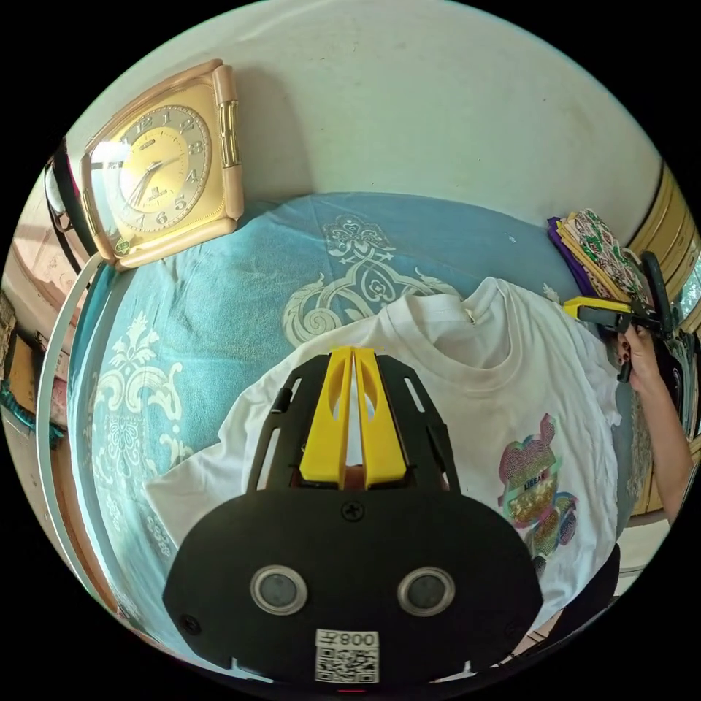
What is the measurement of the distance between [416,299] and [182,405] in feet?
0.99

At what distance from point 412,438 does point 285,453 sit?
0.05 meters

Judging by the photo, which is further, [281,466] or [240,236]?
[240,236]

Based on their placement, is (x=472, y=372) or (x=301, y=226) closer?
(x=472, y=372)

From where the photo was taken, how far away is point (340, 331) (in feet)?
0.71

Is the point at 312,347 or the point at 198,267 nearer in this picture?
the point at 312,347

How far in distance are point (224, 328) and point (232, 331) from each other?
0.01 metres

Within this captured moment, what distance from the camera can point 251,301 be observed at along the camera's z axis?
240 mm

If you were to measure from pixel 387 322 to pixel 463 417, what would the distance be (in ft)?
0.43

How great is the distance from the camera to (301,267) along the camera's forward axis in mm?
266

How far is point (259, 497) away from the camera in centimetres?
4.8

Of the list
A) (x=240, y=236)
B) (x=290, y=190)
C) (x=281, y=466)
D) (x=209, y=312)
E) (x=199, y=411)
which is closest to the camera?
(x=281, y=466)

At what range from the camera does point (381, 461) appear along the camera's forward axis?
0.07 metres

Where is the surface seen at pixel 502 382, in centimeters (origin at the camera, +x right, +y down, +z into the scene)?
(17.9, 3.2, 21.1)

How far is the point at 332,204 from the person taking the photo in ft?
1.12

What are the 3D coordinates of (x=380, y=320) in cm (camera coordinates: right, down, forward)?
(2.8, -3.8, 21.7)

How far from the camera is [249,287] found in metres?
0.25

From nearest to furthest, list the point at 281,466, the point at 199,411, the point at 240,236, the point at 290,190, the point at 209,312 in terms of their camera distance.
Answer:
the point at 281,466 → the point at 199,411 → the point at 209,312 → the point at 240,236 → the point at 290,190

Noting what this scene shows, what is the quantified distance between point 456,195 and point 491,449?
55.8 centimetres

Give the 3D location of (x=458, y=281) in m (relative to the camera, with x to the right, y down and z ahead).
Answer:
(0.157, -0.113, 0.275)

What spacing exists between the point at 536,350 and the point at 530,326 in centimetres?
4.0

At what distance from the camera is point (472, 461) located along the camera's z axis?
0.18 metres

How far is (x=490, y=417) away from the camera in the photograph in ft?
0.64
